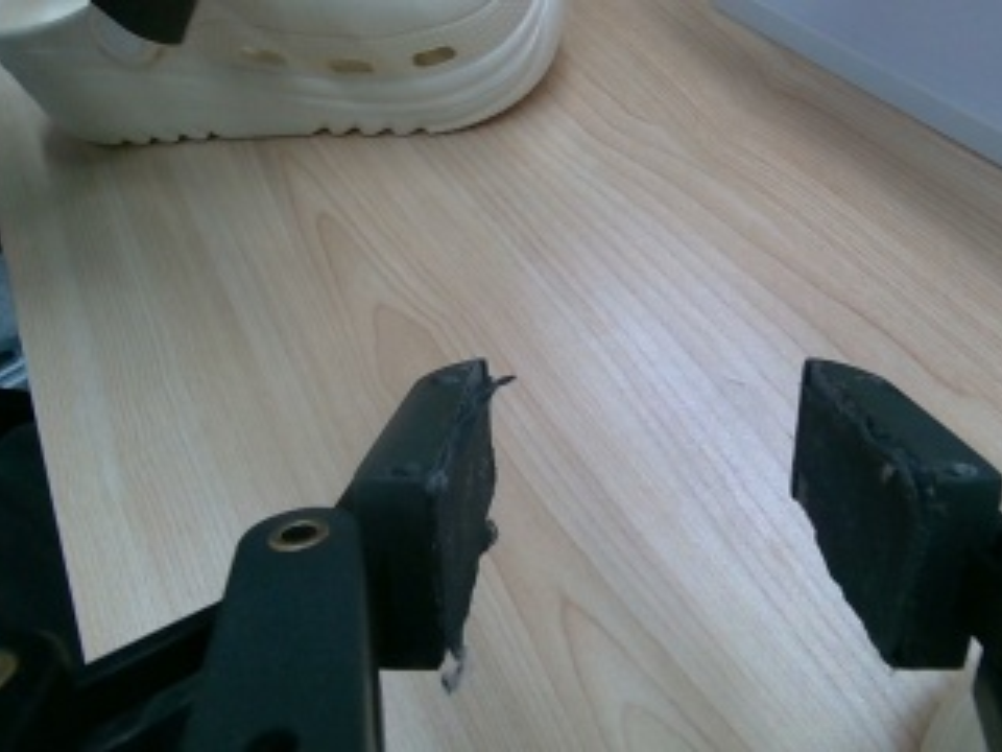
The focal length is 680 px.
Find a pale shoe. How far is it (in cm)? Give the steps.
Position in the image: (258, 67)
Edge pixels: (10, 72), (543, 72)
Span in pixels = 543 - 10 = 533 px
Actual span ≈ 23.2 cm
Distance = focal length · actual span / span in pixels = 680 · 23.2 / 533 = 29.6 cm
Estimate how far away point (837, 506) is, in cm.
8.8
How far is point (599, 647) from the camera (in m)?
0.180
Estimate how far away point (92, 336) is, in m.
0.265
